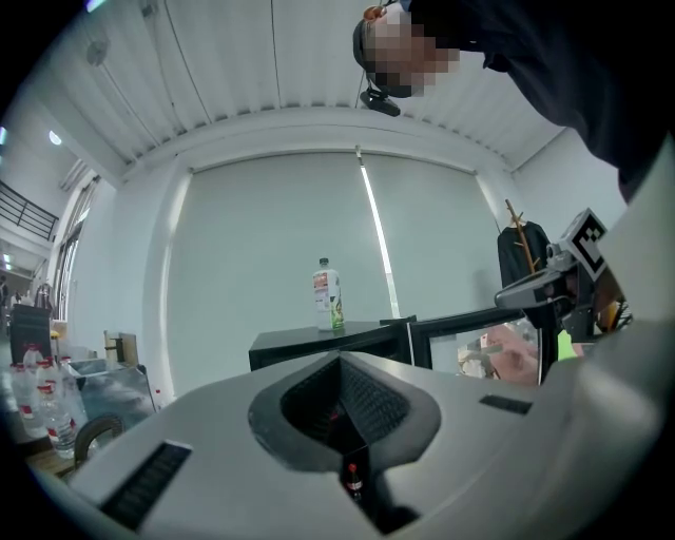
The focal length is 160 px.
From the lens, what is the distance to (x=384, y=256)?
123.4 cm

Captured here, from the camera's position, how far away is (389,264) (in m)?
1.224

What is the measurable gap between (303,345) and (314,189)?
1.385 metres

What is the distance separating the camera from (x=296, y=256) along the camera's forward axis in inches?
46.32

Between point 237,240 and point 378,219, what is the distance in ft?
3.897

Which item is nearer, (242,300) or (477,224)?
(242,300)

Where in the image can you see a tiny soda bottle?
(350, 480)

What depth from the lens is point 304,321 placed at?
1.069 meters

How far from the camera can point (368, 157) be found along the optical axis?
4.973ft

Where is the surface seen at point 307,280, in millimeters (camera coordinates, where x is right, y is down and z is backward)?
(-217, 76, -1141)

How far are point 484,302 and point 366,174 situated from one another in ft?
5.791

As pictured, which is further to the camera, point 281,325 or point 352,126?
point 352,126

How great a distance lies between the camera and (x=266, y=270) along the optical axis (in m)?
1.128

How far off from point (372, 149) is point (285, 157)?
0.968 metres

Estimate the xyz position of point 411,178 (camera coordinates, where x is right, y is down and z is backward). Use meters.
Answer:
(0.815, -0.997, -1.509)

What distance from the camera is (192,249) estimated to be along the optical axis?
110.3 cm

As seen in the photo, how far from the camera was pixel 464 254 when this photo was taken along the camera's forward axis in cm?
134.6
